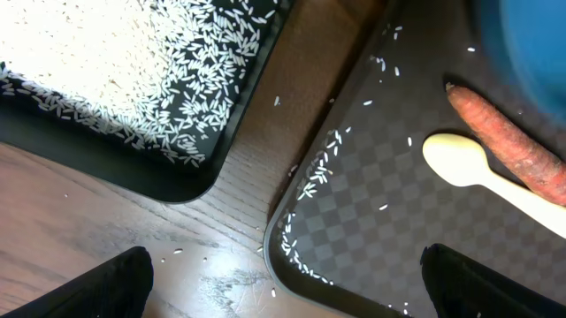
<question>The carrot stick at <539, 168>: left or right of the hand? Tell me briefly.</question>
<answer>For the carrot stick at <539, 168>, it's right.</answer>
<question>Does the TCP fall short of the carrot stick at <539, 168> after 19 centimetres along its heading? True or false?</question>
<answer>False.</answer>
